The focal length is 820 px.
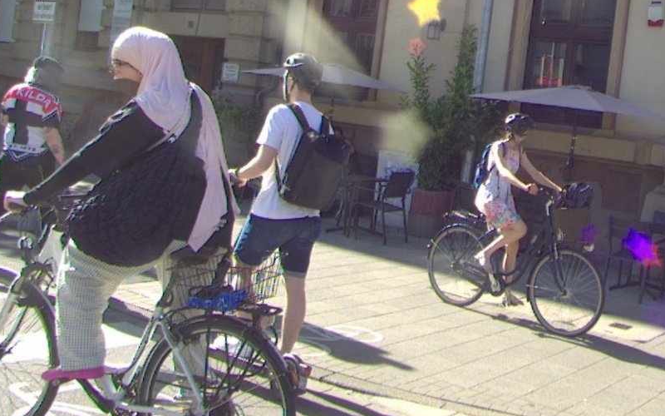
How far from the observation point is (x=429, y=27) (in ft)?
39.3

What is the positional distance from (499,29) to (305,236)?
7.24 meters

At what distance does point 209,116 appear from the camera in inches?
137

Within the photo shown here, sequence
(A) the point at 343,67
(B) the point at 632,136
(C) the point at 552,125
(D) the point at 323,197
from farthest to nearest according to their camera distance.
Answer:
(A) the point at 343,67 > (C) the point at 552,125 > (B) the point at 632,136 > (D) the point at 323,197

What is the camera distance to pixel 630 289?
28.6 ft

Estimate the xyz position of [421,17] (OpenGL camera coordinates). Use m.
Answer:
(1.34, 2.78, -12.26)

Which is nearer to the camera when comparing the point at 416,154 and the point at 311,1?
the point at 416,154

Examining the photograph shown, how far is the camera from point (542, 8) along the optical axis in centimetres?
1124

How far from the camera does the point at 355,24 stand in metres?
13.4

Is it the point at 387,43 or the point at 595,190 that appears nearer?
the point at 595,190

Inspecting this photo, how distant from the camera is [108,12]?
1768 cm

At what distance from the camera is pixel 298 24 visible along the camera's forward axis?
46.3 ft

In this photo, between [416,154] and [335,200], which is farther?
[416,154]

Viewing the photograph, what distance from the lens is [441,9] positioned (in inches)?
468

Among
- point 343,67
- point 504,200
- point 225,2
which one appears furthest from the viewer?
point 225,2

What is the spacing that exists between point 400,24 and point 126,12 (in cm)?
668

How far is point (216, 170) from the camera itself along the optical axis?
3.44 metres

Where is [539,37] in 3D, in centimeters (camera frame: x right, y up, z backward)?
(286, 228, -1103)

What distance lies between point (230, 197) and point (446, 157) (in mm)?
7774

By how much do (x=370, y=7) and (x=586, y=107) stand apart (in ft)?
22.6

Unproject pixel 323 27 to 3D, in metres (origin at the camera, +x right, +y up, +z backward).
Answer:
(-0.12, 2.90, -13.90)

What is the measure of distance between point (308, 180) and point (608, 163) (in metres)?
6.54

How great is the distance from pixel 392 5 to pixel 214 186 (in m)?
9.76
